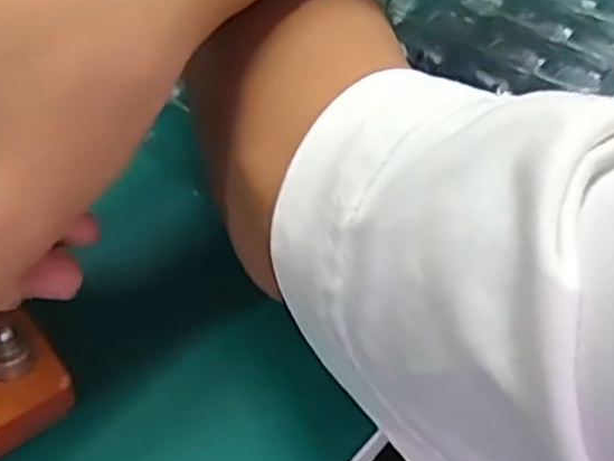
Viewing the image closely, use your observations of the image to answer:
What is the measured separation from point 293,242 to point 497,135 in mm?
52

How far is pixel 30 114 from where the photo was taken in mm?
148

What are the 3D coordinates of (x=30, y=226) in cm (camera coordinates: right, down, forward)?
(-5.6, -0.1, 15.4)

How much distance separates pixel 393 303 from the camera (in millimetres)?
153

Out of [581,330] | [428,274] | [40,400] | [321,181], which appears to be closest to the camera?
[581,330]

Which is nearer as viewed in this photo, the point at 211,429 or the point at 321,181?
the point at 321,181

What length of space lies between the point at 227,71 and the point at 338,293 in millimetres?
69

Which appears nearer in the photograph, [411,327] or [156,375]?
[411,327]

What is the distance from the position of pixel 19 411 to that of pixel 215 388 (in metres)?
0.053

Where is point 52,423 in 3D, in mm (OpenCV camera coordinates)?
(-67, 50, 205)

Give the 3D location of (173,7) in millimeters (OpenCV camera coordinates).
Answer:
(-28, -48, 161)

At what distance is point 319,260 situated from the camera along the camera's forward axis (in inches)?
6.59

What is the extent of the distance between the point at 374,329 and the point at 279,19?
90mm

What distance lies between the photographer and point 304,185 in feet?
0.561

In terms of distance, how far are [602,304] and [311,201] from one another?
0.069 m

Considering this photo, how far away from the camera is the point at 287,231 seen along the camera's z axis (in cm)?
17.5

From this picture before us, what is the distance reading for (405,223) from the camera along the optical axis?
150 mm

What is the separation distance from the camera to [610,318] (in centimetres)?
11.7

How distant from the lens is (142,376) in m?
0.220

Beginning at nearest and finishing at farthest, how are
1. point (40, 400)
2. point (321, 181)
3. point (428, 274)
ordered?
point (428, 274) → point (321, 181) → point (40, 400)

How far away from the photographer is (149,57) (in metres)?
0.159

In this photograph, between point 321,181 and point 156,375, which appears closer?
point 321,181

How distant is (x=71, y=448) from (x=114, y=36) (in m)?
0.111
